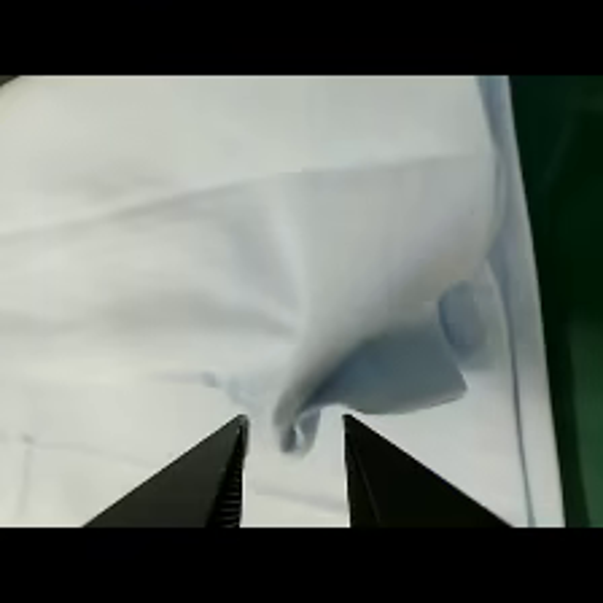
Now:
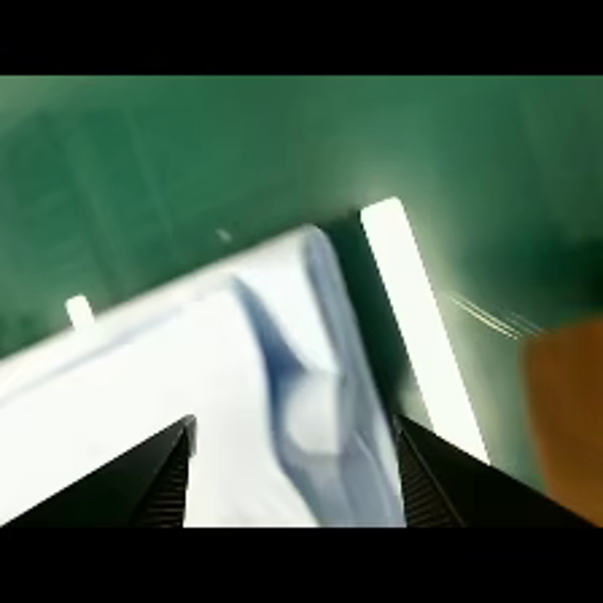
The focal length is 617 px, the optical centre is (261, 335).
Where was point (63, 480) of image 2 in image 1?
[89, 380]
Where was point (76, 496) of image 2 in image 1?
on the gripper
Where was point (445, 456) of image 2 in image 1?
on the gripper
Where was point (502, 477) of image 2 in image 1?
on the gripper
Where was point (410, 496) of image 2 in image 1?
on the gripper
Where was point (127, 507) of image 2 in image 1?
on the gripper
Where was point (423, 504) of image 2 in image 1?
on the gripper
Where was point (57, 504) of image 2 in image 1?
on the gripper
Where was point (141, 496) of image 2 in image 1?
on the gripper
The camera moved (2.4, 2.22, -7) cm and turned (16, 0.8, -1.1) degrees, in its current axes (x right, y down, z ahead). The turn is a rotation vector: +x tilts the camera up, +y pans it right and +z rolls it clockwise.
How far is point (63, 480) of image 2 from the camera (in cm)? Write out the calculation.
Match in image 1: (89, 380)
Lens distortion: small
With the camera's turn undone = (89, 380) rotated by (-16, -0.8, 1.1) degrees = (66, 558)
Disparity in y = 558 - 480 = 78 px
Pixels from centre = 558 - 335 = 223 px
Depth = (focal length * move down - pixels from centre * move ahead) / disparity = (617 * 2.22 - 223 * (-7)) / 78 = (1369.74 - (-1561)) / 78 = 2930.74 / 78 = 37.6 cm
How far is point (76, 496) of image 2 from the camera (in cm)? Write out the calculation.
Match in image 1: it moves with the camera, so can't triangulate
Depth by eye: about 11.6 cm
